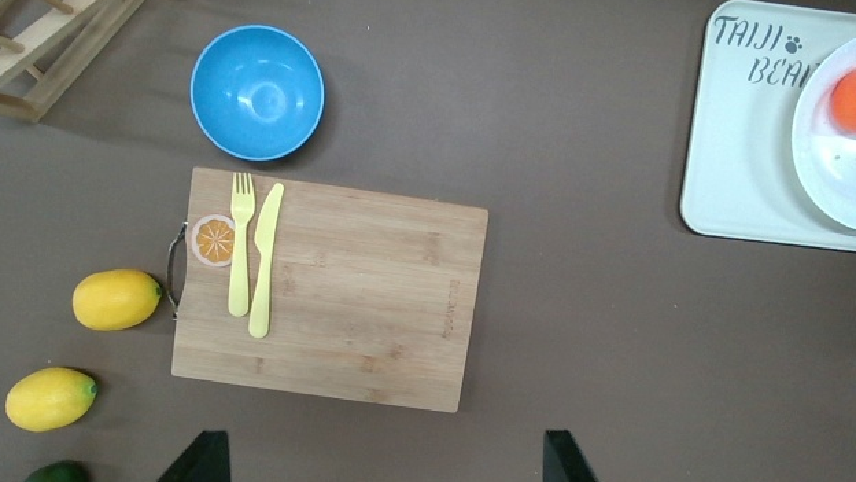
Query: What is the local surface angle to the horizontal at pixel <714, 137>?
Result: Roughly 1°
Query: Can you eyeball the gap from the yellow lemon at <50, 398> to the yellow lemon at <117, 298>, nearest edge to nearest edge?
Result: Roughly 6.1 cm
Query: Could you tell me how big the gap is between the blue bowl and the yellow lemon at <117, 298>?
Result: Roughly 15.9 cm
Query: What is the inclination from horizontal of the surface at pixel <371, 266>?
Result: Roughly 0°
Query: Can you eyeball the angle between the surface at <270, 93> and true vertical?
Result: Roughly 83°
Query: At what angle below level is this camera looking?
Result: Roughly 84°
